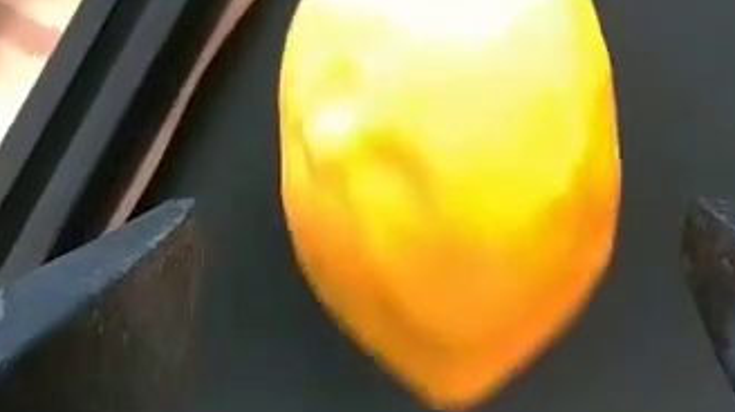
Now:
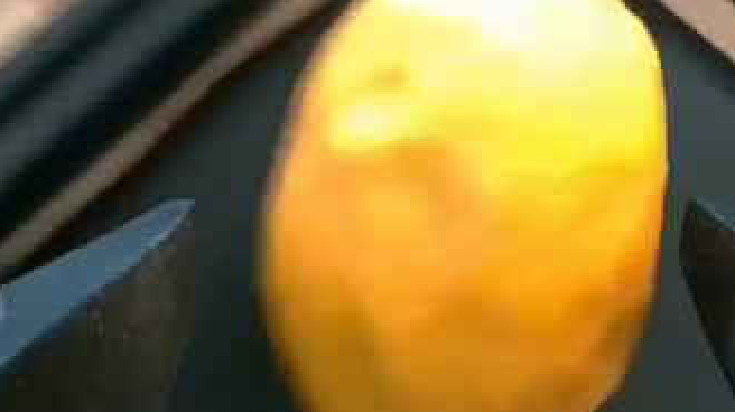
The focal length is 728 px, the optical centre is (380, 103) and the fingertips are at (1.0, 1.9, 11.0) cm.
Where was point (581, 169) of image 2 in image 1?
[522, 120]
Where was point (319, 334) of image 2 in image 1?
[350, 289]
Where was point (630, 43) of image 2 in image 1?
out of view
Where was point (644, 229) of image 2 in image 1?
[595, 137]
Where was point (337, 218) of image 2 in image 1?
[334, 201]
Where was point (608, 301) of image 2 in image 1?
[574, 210]
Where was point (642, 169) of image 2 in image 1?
[578, 92]
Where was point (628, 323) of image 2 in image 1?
[600, 217]
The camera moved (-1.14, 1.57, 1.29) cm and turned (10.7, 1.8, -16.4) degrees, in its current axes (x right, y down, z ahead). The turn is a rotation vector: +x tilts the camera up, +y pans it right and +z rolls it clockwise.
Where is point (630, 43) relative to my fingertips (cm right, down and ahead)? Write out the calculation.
Match in image 1: out of view, so can't triangulate
Depth by eye ≈ 10.0 cm
Right of the camera = (x − centre x) × depth / focal length = (630 − 380) × 10.0 / 728 = 3.4 cm
Down from the camera = (y − centre y) × depth / focal length = (43 − 103) × 10.0 / 728 = -0.8 cm
From the fingertips = (right, down, depth) − fingertips = (3.4, -0.8, 10.0) − (1.0, 1.9, 11.0) = (2.4, -2.7, -1.0) cm
Between the fingers? no
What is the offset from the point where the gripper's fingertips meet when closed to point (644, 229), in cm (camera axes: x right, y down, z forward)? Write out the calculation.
Match in image 1: (595, 137)
Lens distortion: small
Without the rotation = (595, 137) rotated by (-10.7, -1.8, 16.4) degrees = (539, 332)
Disparity in x = 539 − 644 = -105 px
Pixels from centre = 539 − 380 = 159 px
Depth = (focal length × move right − pixels from centre × move ahead) / disparity = (728 × (-1.14) − 159 × 1.29) / (-105) = (-829.92 − 205.11) / (-105) = -1035.03 / (-105) = 9.9 cm
Right of the camera = (x − centre x) × depth / focal length = (644 − 380) × 9.9 / 728 = 3.6 cm
Down from the camera = (y − centre y) × depth / focal length = (229 − 103) × 9.9 / 728 = 1.7 cm
From the fingertips = (right, down, depth) − fingertips = (3.6, 1.7, 9.9) − (1.0, 1.9, 11.0) = (2.6, -0.2, -1.1) cm
Between the fingers? maybe
